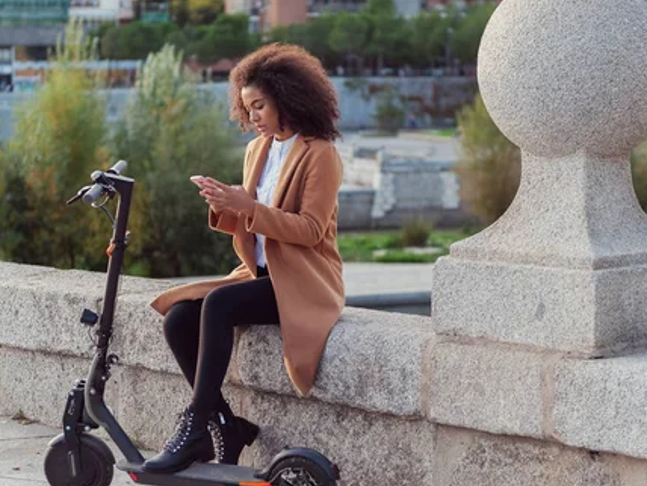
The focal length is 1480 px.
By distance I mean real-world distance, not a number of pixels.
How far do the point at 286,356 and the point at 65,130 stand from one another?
21677 mm

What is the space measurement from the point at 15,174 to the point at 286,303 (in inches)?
809

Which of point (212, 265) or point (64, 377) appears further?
point (212, 265)

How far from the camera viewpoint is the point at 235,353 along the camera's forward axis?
4.98 meters

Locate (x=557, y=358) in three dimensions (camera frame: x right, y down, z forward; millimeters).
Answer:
(656, 323, 4188)

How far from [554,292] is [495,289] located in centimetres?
22

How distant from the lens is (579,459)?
4.17 m

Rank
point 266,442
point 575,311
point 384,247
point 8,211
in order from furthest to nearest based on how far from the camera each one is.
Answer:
1. point 384,247
2. point 8,211
3. point 266,442
4. point 575,311

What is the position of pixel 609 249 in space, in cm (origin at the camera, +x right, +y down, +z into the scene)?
(82, 2, 426)

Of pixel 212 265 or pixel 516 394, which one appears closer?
pixel 516 394

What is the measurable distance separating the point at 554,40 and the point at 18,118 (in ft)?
74.0

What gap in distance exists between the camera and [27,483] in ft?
16.5

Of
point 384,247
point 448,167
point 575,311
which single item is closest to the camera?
point 575,311

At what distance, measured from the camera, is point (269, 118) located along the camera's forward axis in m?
4.88

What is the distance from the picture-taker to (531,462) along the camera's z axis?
4.30 m

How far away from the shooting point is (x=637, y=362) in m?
4.03

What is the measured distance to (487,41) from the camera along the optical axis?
445cm

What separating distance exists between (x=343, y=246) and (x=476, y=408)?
26892 millimetres

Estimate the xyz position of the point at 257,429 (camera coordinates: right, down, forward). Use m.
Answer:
(-0.22, 0.62, 4.91)

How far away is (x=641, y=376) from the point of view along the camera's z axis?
13.0ft

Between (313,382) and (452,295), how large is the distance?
0.57 m

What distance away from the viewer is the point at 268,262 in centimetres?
472

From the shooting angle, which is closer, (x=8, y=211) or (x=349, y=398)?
(x=349, y=398)
